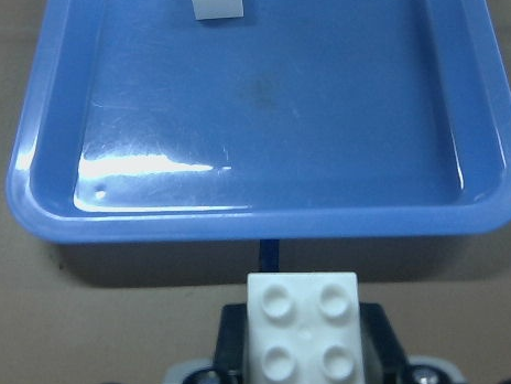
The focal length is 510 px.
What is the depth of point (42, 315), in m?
0.26
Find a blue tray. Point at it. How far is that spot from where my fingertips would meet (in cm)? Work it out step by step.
Where the fingertips would meet: at (303, 339), depth ≈ 16.0 cm
Blue tray: at (346, 112), depth ≈ 30.5 cm
Forward = object depth − fingertip depth = 30.5 − 16.0 = 14.5 cm
Right of the fingertips ≈ 3.6 cm
Down from the fingertips ≈ -8.1 cm
Distance = √(forward² + right² + down²) = √(14.5² + 3.6² + (-8.1)²) = 17.0 cm
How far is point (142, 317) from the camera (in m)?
0.25
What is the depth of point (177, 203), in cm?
28.2
